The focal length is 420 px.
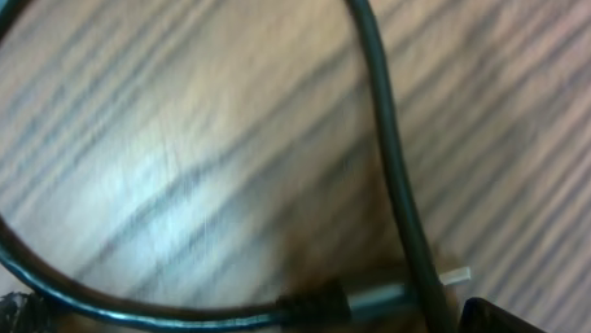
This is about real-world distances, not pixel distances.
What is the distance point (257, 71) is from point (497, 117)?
6.1 cm

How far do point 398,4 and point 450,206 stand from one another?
0.053 meters

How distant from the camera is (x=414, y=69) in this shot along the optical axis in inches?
4.32

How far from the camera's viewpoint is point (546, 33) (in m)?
0.114

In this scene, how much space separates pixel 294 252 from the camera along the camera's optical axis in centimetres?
10.2

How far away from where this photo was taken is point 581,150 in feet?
0.366

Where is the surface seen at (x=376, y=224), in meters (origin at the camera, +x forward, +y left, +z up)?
(0.104, -0.019, -0.014)

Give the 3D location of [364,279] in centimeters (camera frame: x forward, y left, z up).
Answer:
(10.1, -1.6, -2.7)

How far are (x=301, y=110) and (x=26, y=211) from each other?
72 millimetres

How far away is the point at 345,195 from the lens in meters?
0.104

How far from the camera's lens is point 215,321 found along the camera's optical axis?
9.7 centimetres

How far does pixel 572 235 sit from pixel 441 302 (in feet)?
0.124

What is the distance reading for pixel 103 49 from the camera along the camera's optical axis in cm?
10.2

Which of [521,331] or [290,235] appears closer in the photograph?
[521,331]

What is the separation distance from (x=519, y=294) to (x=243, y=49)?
0.090 m

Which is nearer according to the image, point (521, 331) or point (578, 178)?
point (521, 331)

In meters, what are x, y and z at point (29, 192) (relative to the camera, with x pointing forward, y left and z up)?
(0.097, 0.065, -0.006)

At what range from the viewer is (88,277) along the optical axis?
0.315 ft

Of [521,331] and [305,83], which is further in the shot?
[305,83]

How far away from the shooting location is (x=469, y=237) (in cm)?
10.7
